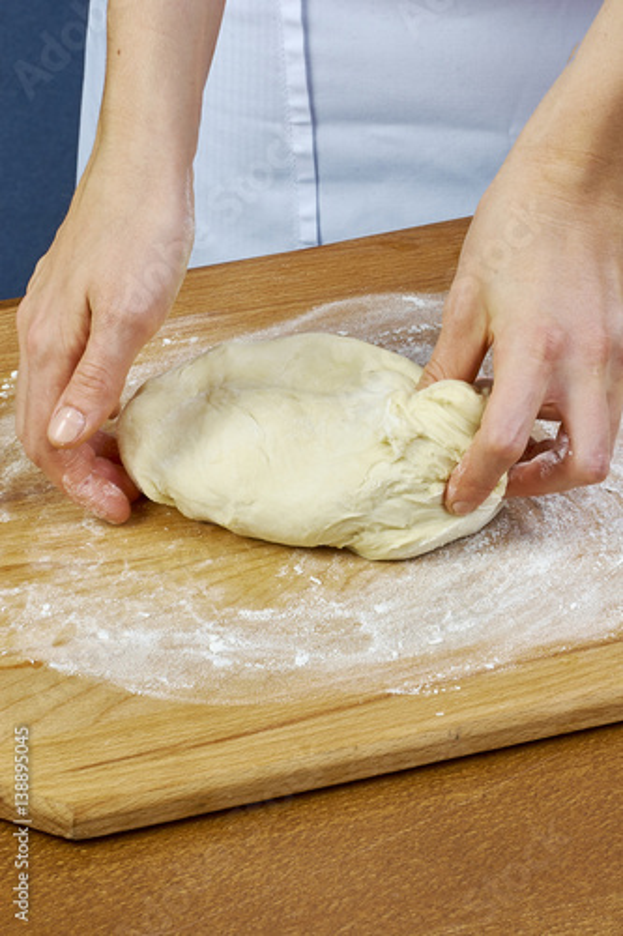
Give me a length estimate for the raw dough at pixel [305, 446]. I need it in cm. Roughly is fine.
20 centimeters.

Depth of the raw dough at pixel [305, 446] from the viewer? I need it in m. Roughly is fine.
0.82 meters.

